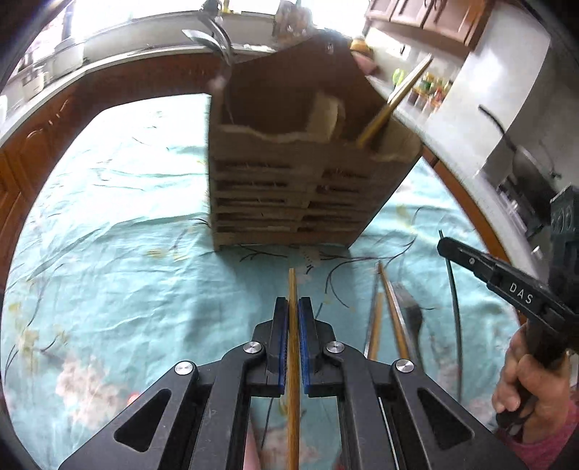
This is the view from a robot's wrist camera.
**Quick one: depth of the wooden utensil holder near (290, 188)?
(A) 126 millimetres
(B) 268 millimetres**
A

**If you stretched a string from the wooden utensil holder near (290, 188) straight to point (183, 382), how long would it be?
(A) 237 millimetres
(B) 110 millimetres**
B

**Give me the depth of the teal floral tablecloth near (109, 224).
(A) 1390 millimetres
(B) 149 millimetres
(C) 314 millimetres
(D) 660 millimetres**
B

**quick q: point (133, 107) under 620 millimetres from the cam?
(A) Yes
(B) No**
A

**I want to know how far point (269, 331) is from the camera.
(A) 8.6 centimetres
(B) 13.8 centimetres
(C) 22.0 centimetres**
A

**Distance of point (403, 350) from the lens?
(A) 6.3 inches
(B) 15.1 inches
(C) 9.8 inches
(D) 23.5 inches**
A

